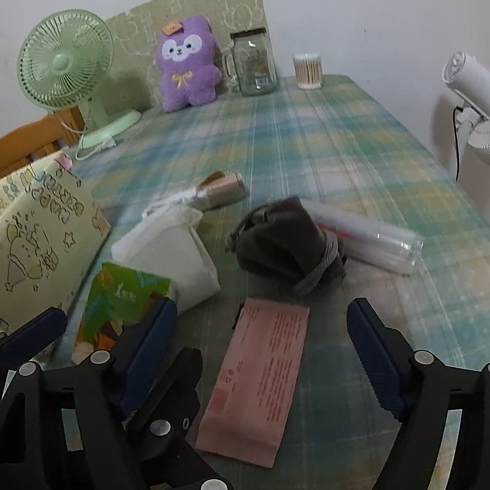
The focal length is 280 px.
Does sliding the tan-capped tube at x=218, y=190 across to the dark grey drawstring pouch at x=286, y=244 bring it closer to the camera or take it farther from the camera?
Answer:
closer
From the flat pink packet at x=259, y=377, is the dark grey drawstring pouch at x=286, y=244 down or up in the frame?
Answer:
up
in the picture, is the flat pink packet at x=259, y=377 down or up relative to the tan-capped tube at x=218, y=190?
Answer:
down
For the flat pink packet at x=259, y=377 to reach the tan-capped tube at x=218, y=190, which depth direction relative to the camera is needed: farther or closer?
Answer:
farther
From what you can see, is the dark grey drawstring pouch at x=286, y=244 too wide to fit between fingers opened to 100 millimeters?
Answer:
no
